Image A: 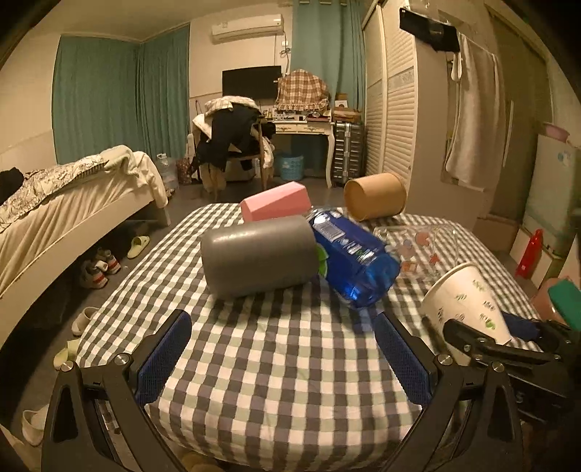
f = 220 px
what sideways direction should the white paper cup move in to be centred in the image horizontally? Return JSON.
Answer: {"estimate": "left"}
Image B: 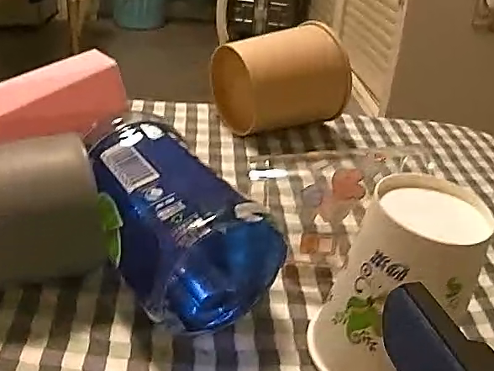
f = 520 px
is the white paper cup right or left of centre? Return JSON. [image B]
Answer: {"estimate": "right"}
